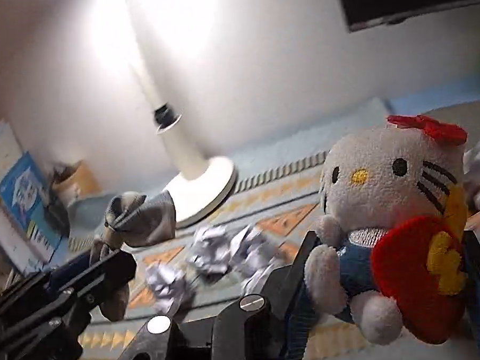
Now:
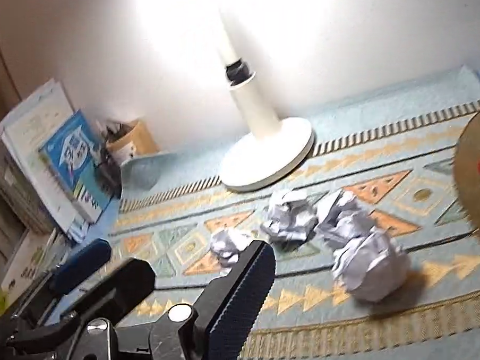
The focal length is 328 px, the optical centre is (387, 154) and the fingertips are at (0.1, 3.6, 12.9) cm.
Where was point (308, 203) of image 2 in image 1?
[227, 237]
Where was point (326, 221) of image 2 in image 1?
[238, 254]
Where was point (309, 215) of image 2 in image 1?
[227, 249]
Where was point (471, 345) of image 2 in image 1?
out of view
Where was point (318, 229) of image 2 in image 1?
[233, 262]
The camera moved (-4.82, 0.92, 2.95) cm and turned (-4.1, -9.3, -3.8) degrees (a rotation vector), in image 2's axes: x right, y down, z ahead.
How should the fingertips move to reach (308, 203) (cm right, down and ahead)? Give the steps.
Same point in image 1: (227, 237)
Lens distortion: too large to triangulate
Depth by eye ≈ 33.2 cm
Right of the camera ≈ -8.2 cm
Down from the camera ≈ 5.0 cm
Offset = (right, down, depth) − fingertips = (-8.2, 5.0, 33.2) − (0.1, 3.6, 12.9) = (-8.3, 1.4, 20.3) cm
Is that point where the fingertips would close? no
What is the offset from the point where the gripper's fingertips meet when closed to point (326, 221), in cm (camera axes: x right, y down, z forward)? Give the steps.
Same point in image 1: (238, 254)
Lens distortion: too large to triangulate
Depth by eye ≈ 27.4 cm
Right of the camera = (x − centre x) × depth ÷ focal length = (326 − 387) × 27.4 ÷ 328 = -5.1 cm
Down from the camera = (y − centre y) × depth ÷ focal length = (221 − 154) × 27.4 ÷ 328 = 5.6 cm
Offset = (right, down, depth) − fingertips = (-5.1, 5.6, 27.4) − (0.1, 3.6, 12.9) = (-5.2, 2.0, 14.5) cm
Is that point where the fingertips would close? no
